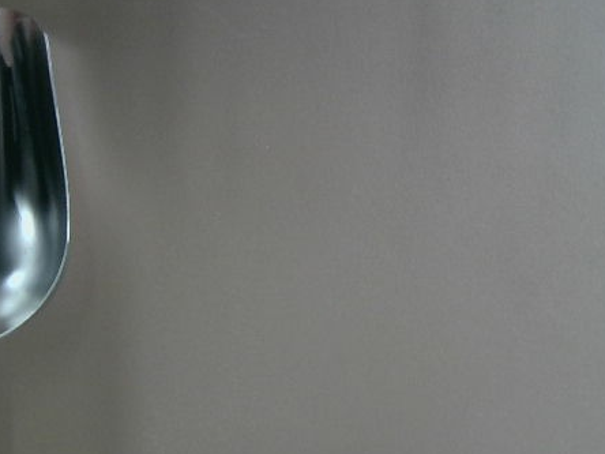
What's the z-distance of the spot at pixel (271, 401) from the camera? Round it. Answer: 32 cm.
Let me know whether the spot at pixel (540, 93) is farther from the camera than 47 cm. Answer: No.
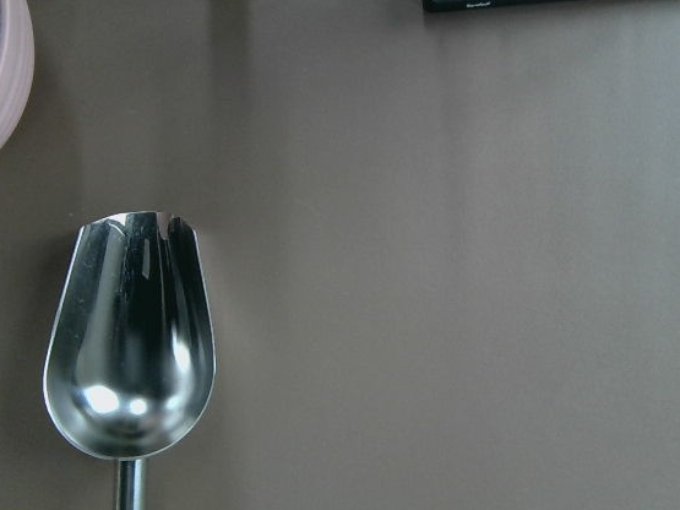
What's the z-distance of the spot at pixel (403, 375) from the camera? Round it. Answer: 37 cm.
Let me know whether the spot at pixel (0, 478) is farther from the camera than 20 cm. Answer: Yes.
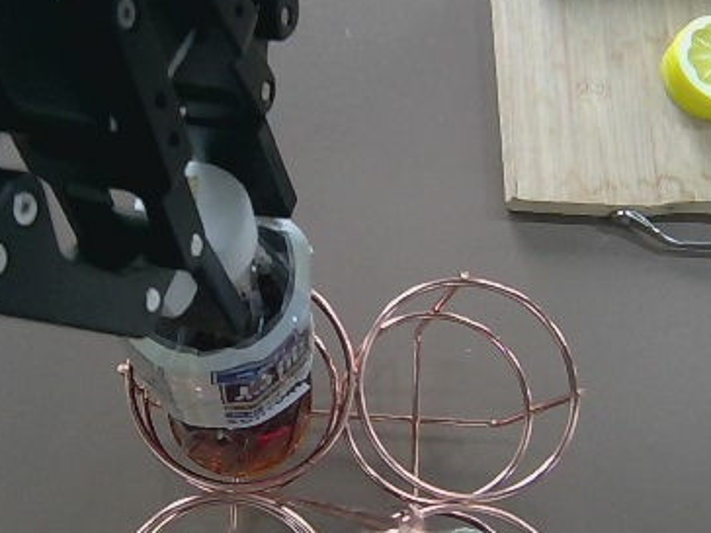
What's the z-distance of the spot at pixel (336, 350) from the camera? Round it. Answer: 48 cm.
Let me know whether the spot at pixel (485, 202) is farther from the camera than 21 cm. Answer: Yes.
